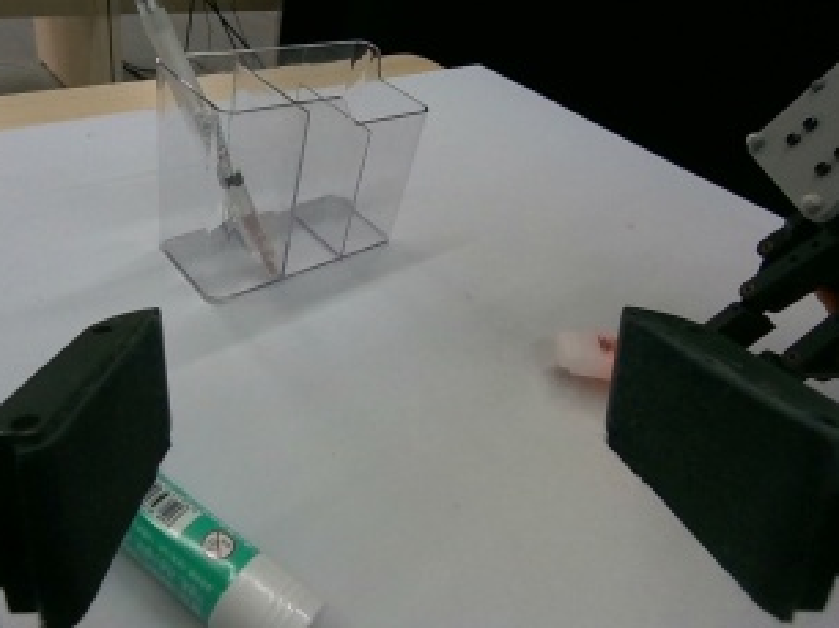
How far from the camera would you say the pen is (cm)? About 24.3 cm.
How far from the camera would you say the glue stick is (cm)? About 17.4 cm.
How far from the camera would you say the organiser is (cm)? About 31.2 cm.
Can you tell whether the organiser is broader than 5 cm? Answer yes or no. Yes.
